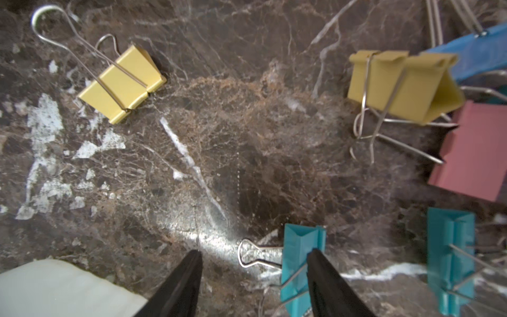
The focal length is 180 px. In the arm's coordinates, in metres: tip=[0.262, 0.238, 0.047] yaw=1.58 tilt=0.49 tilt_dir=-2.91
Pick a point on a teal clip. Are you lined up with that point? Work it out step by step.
Teal clip: pixel (451, 225)
Spot straight below the gripper: (258, 233)
Error right in the picture ≈ 0.110 m
Error up in the picture ≈ 0.017 m
Picture right, in the arm's axes = (cos(yaw), sin(yaw)) = (cos(1.58), sin(1.58)) = (-0.009, 1.000)
Picture up, in the arm's axes = (-sin(yaw), cos(yaw)) = (-1.000, -0.009)
Move = error right * picture right + error up * picture up = 0.110 * (-0.009, 1.000) + 0.017 * (-1.000, -0.009) = (-0.018, 0.110) m
Target = tip + move = (0.262, 0.238) + (-0.018, 0.110) = (0.244, 0.348) m
Distance to move = sqrt((-0.018)^2 + 0.110^2) = 0.111 m
Lined up (within 0.02 m)? 0.111 >= 0.02, so no
